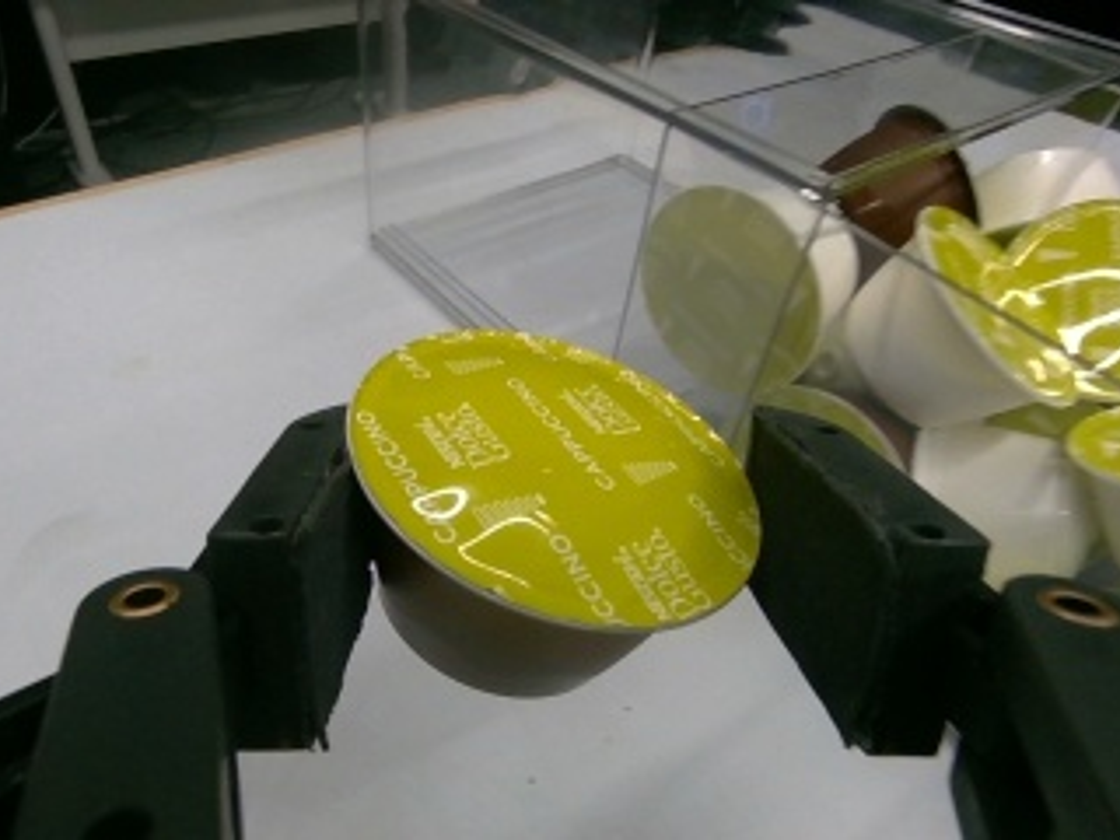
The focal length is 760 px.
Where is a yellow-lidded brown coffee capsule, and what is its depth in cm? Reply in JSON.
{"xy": [537, 502], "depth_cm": 8.9}
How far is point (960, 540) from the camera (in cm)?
7.2
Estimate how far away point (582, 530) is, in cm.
8.7
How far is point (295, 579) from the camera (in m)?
0.072
